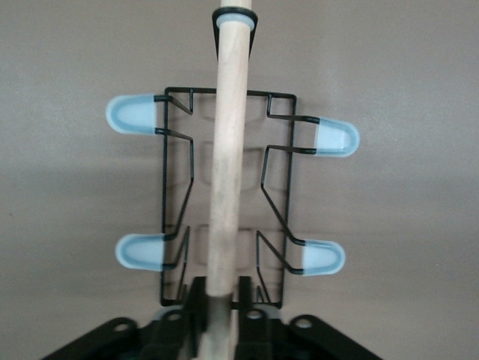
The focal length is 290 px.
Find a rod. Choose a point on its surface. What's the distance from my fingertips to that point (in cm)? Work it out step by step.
Where the fingertips would meet: at (223, 293), depth ≈ 16.4 cm
Rod: at (233, 48), depth ≈ 13.0 cm
Forward = object depth − fingertip depth = 13.0 − 16.4 = -3.4 cm
Right of the fingertips ≈ 0.7 cm
Down from the fingertips ≈ -12.3 cm
Total distance = √(forward² + right² + down²) = √((-3.4)² + 0.7² + (-12.3)²) = 12.8 cm
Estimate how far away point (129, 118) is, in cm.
14.5
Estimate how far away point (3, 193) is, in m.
0.300
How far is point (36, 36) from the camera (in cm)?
28.5
